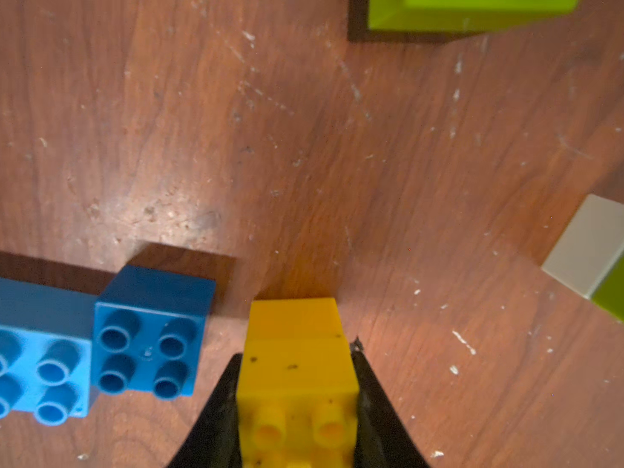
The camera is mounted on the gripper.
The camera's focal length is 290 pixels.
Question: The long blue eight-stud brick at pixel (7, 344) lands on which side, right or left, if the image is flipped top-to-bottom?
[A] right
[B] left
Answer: B

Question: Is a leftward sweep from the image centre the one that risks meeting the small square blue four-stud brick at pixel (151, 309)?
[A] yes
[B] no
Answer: A

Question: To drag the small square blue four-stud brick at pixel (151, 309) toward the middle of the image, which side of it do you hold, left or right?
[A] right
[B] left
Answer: A

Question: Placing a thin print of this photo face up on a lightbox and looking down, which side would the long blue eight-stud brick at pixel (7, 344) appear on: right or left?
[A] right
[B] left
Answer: B

